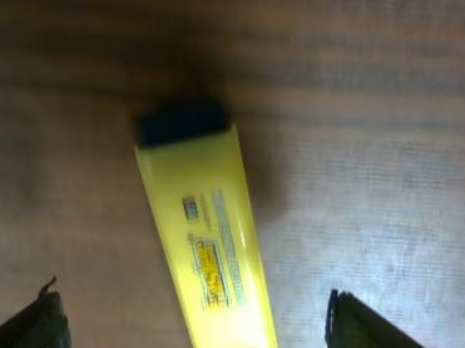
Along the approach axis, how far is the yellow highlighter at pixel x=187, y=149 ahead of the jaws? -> 17 millimetres
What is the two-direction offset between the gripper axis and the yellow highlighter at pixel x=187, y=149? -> Left by 3 millimetres, then up by 35 millimetres
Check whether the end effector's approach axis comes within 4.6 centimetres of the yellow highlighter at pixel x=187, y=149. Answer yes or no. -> Yes
